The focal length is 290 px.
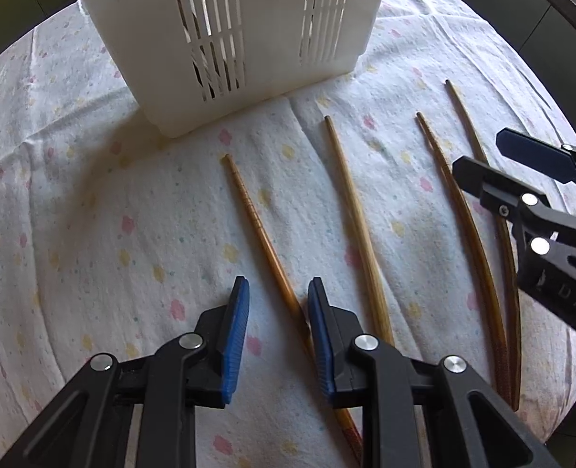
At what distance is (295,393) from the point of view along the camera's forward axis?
119 mm

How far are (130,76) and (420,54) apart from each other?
20.4cm

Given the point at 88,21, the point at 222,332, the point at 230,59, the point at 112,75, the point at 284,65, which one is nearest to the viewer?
the point at 222,332

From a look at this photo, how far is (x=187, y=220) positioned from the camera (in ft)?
0.449

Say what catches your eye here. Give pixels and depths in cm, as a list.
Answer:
- white slotted utensil holder (232, 13): 9.0 cm

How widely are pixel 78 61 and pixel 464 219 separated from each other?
307 millimetres

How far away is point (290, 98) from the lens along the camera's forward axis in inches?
6.18

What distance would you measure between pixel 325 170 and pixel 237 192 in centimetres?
4.6

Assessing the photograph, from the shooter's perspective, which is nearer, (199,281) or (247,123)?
(199,281)

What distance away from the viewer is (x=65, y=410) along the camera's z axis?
45 millimetres

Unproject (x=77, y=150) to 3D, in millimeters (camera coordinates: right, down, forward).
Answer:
(-132, -50, 144)

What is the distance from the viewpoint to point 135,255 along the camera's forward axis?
0.131m

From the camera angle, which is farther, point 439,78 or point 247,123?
point 439,78

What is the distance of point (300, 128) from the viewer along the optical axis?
153mm

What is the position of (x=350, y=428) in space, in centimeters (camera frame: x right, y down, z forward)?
(3.0, 9.2, 11.4)

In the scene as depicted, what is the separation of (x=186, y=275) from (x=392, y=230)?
4.02 inches

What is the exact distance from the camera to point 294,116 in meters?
0.154

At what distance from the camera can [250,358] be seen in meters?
0.122
